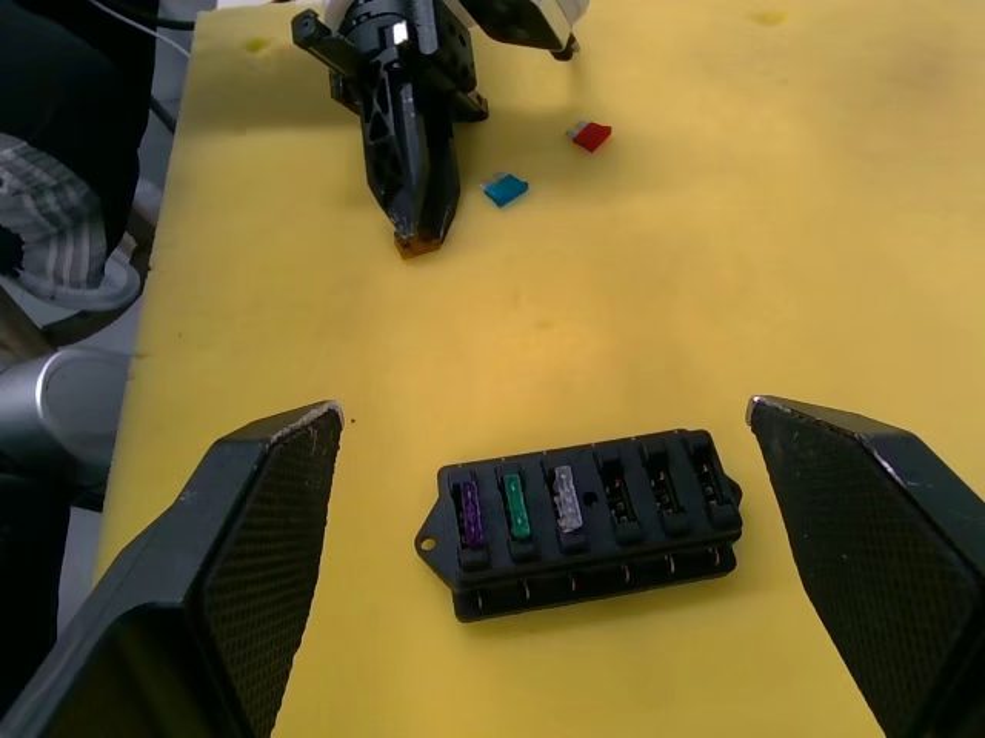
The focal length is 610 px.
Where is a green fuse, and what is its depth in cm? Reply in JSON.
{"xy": [511, 480], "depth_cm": 18.7}
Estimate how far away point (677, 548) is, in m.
0.18
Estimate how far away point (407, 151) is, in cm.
26.1
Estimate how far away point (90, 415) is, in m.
0.40
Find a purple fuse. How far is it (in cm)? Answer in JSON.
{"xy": [473, 538], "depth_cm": 17.8}
